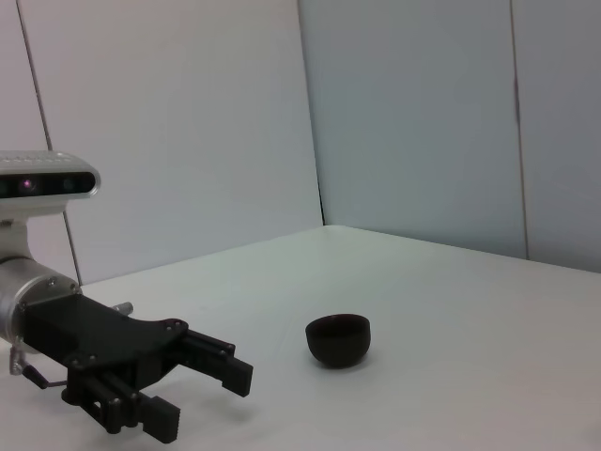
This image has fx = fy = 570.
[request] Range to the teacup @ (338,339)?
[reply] It's about 17 in away.
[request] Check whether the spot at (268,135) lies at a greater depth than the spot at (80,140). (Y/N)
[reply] Y
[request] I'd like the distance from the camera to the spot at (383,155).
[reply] The depth is 33 in.
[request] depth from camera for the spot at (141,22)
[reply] 31 in, roughly.
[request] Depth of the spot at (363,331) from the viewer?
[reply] 17 in from the camera.
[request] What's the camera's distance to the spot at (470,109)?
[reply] The camera is 27 in from the spot at (470,109).
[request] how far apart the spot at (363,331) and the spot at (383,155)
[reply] About 18 in.
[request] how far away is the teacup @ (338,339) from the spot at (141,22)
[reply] Just about 22 in.
